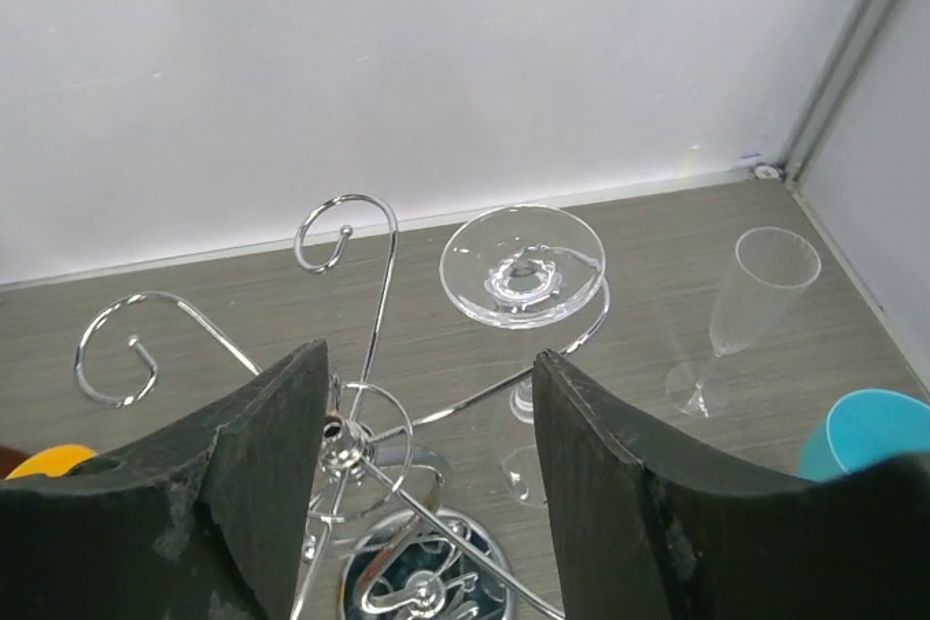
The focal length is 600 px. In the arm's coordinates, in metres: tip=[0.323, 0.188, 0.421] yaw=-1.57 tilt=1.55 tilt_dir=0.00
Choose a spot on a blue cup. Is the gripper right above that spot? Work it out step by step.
Blue cup: pixel (879, 424)
Spot straight below the gripper: below the image
Error right in the image ≈ 0.273 m
Error up in the image ≈ 0.099 m
Image right, in the arm's axes = (cos(yaw), sin(yaw)) = (cos(-1.57), sin(-1.57)) = (0.001, -1.000)
Image up, in the arm's axes = (-sin(yaw), cos(yaw)) = (1.000, 0.001)
Move = error right × image right + error up × image up = 0.273 × (0.001, -1.000) + 0.099 × (1.000, 0.001) = (0.099, -0.273) m
Target = tip + move = (0.323, 0.188) + (0.099, -0.273) = (0.422, -0.085) m
Length of the move = √(0.099² + (-0.273)²) = 0.290 m
Lined up (within 0.02 m)? 0.290 ≥ 0.02, so no
